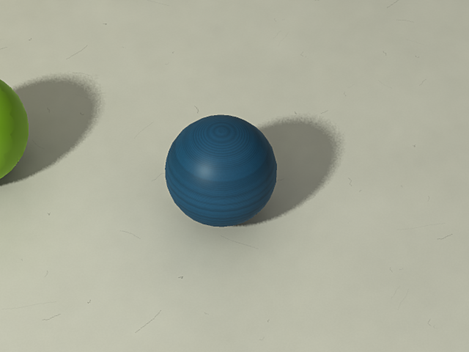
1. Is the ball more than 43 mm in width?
yep
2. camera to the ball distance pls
about 537 mm
